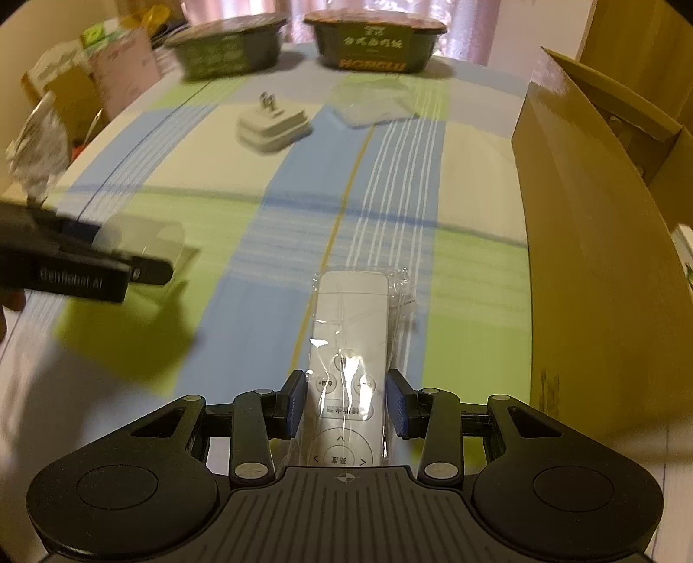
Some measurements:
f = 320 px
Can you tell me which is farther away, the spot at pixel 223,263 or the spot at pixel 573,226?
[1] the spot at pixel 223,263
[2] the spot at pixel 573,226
[1]
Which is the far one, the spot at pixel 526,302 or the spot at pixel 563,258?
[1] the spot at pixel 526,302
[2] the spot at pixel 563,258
[1]
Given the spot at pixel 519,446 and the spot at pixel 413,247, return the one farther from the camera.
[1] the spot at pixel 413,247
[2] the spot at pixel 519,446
[1]
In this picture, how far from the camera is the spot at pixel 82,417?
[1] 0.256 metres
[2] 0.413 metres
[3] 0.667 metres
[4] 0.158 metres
[4]
